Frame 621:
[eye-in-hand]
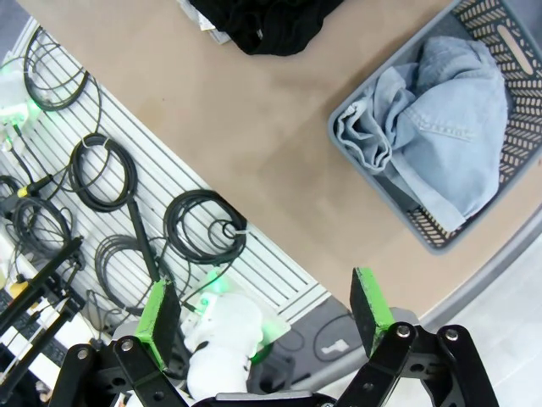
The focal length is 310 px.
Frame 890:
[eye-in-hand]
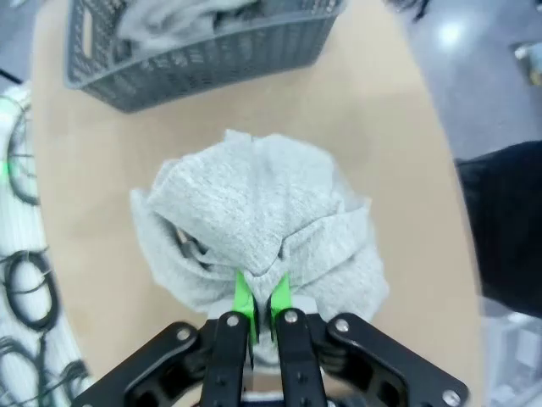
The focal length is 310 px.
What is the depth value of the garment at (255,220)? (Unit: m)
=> 0.126
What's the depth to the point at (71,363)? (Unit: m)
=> 0.503
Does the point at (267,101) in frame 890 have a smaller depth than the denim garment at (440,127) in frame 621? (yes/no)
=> No.
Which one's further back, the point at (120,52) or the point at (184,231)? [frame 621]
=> point at (184,231)
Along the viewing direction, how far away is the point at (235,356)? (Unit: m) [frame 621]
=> 0.536
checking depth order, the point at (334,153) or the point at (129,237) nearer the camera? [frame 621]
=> point at (334,153)
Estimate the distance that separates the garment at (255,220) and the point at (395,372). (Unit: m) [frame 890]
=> 0.079
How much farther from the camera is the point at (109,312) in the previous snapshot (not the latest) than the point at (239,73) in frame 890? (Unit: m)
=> 0.404
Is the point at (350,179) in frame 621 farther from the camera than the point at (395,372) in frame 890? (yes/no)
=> Yes.
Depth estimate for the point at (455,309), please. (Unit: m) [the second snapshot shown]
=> 0.376
